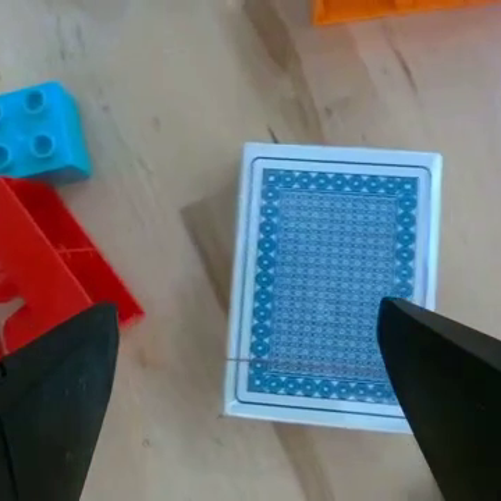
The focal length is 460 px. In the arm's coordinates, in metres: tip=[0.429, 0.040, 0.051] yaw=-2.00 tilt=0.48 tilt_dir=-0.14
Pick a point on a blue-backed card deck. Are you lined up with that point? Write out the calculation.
Blue-backed card deck: pixel (334, 279)
Spot straight below the gripper: (265, 316)
Offset right in the image ≈ 0.023 m
Offset up in the image ≈ 0.012 m
Image right, in the arm's axes = (cos(yaw), sin(yaw)) = (cos(-2.00), sin(-2.00)) = (-0.416, -0.909)
Image up, in the arm's axes = (-sin(yaw), cos(yaw)) = (0.909, -0.416)
Move = offset right * image right + offset up * image up = 0.023 * (-0.416, -0.909) + 0.012 * (0.909, -0.416) = (0.001, -0.026) m
Target = tip + move = (0.429, 0.040) + (0.001, -0.026) = (0.430, 0.014) m
Length of the move = sqrt(0.001^2 + (-0.026)^2) = 0.026 m
Lined up (within 0.02 m)? 0.026 >= 0.02, so no
